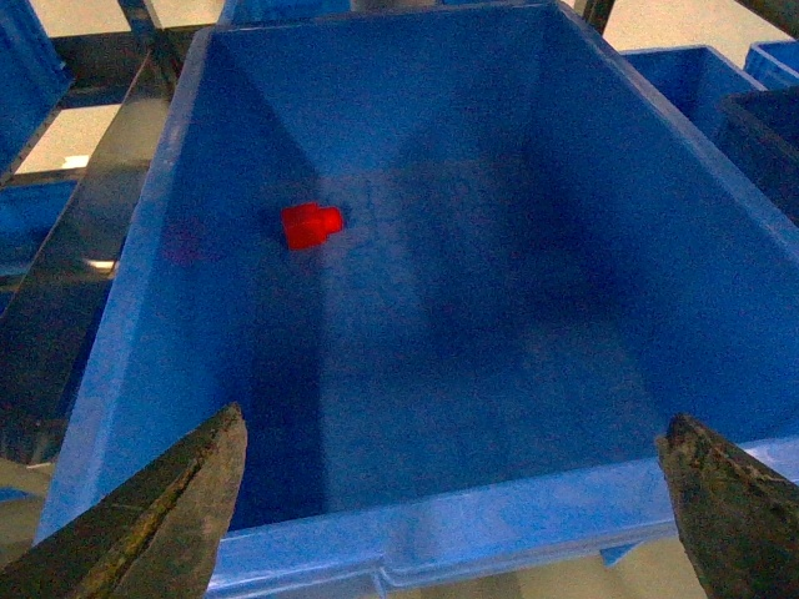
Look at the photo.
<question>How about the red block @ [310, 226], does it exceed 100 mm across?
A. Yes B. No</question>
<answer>B</answer>
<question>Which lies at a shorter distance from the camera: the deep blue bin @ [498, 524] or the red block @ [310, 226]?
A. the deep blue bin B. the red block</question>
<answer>A</answer>
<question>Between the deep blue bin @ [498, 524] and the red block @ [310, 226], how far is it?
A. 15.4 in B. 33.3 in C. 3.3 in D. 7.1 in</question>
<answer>A</answer>
